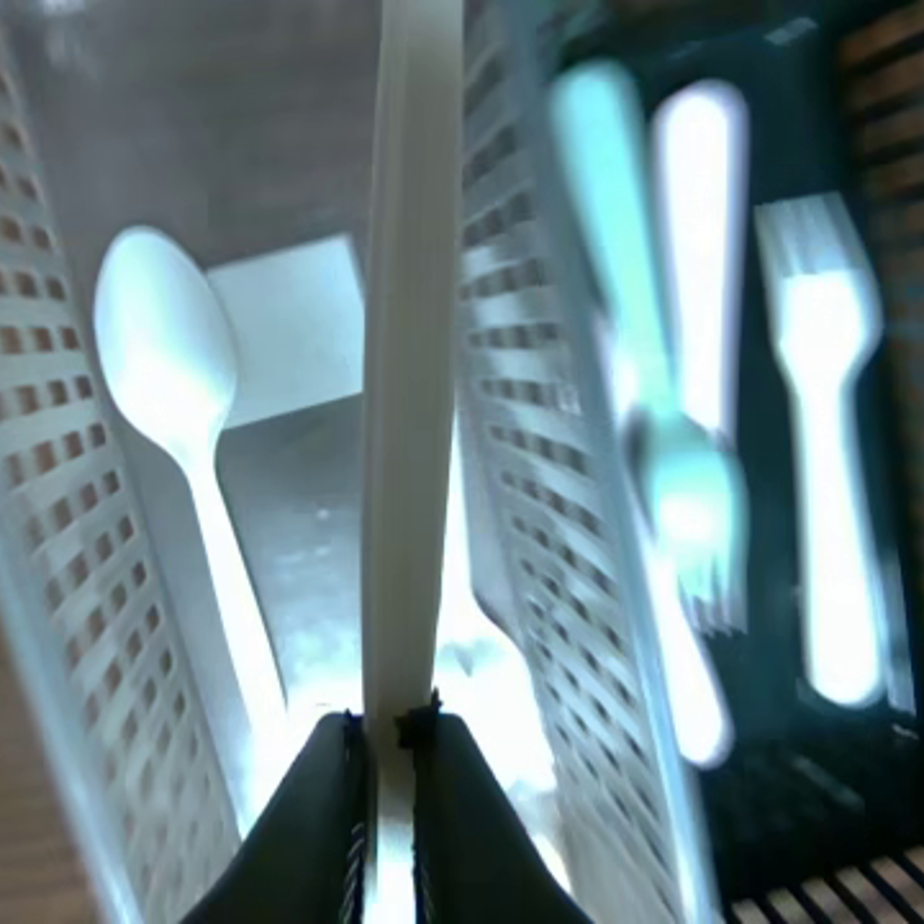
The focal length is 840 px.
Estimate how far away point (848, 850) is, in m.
0.281
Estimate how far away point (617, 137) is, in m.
0.235
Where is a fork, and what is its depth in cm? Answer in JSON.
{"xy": [814, 260], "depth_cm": 24.5}
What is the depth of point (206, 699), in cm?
25.5
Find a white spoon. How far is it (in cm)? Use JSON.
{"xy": [162, 337], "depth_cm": 23.5}
